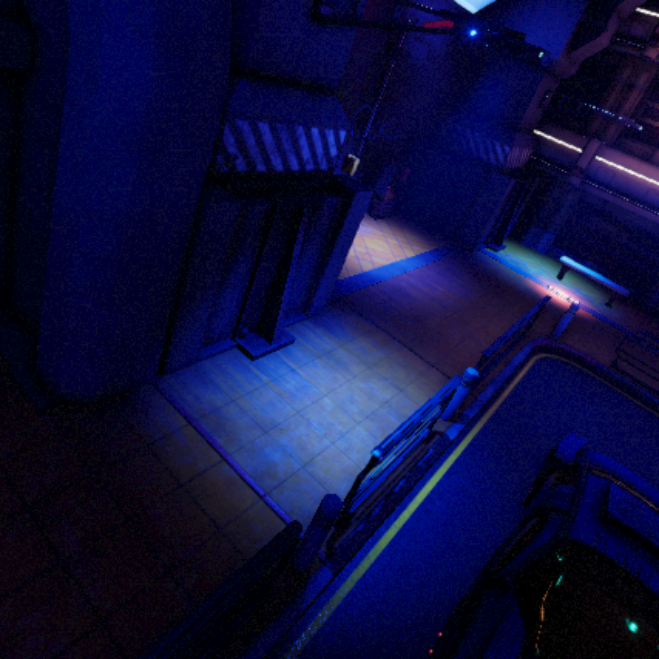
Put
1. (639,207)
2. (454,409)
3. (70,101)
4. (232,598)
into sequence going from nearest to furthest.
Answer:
1. (232,598)
2. (70,101)
3. (454,409)
4. (639,207)

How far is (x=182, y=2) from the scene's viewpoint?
14.0 feet

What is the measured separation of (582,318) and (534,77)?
7.88m

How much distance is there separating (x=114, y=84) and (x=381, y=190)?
12.4m

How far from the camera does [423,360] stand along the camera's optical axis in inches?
401

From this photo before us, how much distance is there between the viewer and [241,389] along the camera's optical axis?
766 centimetres

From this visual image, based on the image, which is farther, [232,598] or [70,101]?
[70,101]

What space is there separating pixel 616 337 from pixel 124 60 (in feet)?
50.8

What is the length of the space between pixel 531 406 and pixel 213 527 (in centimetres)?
734

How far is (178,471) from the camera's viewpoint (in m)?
6.17

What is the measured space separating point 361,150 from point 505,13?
6432mm

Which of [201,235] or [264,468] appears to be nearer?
[201,235]

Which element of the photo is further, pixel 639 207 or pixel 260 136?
pixel 639 207

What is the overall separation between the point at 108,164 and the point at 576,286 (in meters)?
17.5

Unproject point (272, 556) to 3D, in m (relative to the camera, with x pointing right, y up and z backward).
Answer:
(-0.48, -1.85, -4.37)

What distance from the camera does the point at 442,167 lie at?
55.6ft

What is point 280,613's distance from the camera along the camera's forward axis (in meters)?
5.32

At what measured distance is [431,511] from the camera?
24.1 ft

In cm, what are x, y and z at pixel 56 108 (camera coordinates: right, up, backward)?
(-311, 253, -534)

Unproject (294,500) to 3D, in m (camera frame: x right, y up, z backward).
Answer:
(-0.44, -2.08, -6.43)

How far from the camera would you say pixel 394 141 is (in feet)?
53.5

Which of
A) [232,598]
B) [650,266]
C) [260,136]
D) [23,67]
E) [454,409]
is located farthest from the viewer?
[650,266]

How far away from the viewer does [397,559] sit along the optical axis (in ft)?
21.4
